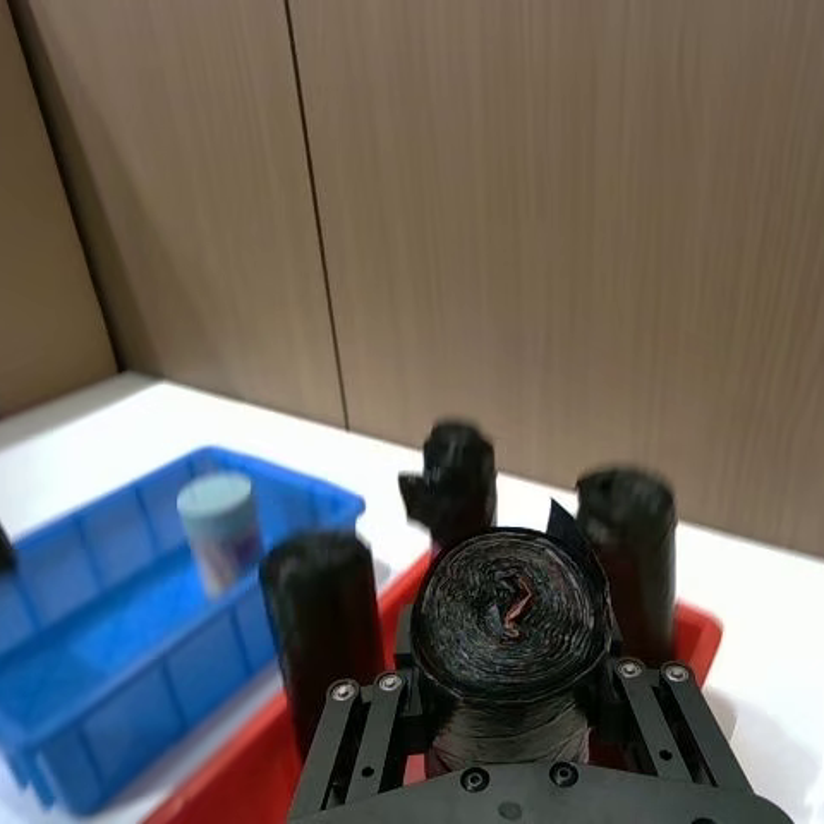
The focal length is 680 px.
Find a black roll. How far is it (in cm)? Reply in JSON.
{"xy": [318, 574], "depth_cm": 26.1}
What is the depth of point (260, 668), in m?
0.423
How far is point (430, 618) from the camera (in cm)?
12.9
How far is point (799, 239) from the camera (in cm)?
43.3
